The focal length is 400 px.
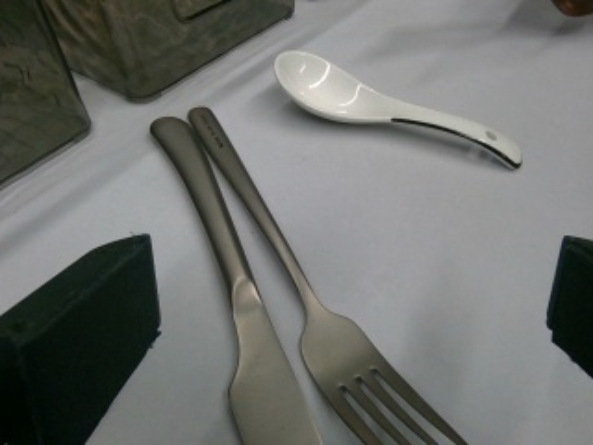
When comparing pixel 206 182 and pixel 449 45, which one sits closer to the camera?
pixel 206 182

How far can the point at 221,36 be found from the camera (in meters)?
0.239

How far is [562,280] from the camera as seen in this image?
79 mm

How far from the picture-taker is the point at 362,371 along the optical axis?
12.8 cm

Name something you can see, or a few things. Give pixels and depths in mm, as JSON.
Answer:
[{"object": "knife", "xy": [234, 306], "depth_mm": 141}]

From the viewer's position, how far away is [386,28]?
28.8 cm

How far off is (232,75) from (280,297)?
15.1 centimetres

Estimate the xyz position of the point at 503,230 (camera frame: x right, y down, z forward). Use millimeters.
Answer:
(90, 4, 170)

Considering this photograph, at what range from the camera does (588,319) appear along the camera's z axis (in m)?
0.074

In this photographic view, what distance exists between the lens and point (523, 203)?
18.1 centimetres

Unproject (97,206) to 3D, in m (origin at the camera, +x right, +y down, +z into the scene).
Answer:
(-0.083, -0.007, 0.170)

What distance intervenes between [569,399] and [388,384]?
60mm

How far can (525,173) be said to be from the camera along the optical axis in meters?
0.194

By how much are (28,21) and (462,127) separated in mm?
191

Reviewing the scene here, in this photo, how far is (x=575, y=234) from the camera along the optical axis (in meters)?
0.171

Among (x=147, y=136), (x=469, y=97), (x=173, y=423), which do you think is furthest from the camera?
(x=469, y=97)

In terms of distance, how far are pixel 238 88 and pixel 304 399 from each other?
0.570 ft

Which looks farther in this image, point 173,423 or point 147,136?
point 147,136
